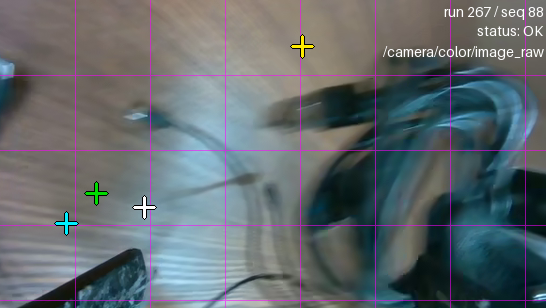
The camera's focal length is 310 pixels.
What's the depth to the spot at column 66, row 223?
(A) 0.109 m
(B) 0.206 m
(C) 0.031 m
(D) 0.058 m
(B) 0.206 m
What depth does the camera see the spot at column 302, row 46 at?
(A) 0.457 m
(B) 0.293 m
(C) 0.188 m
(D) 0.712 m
(B) 0.293 m
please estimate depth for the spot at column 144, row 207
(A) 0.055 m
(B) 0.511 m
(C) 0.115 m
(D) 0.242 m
(D) 0.242 m
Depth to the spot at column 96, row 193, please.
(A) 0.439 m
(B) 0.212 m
(B) 0.212 m
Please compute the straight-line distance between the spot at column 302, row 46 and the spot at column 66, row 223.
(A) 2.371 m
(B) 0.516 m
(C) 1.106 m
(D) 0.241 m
(D) 0.241 m
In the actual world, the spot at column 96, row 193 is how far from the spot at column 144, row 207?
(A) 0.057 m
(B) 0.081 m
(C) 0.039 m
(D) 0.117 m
(C) 0.039 m
